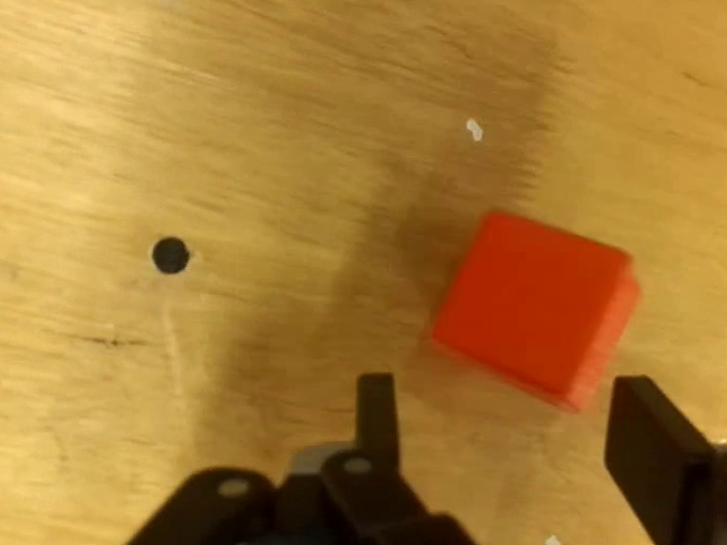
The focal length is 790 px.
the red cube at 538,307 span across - 1.7 inches
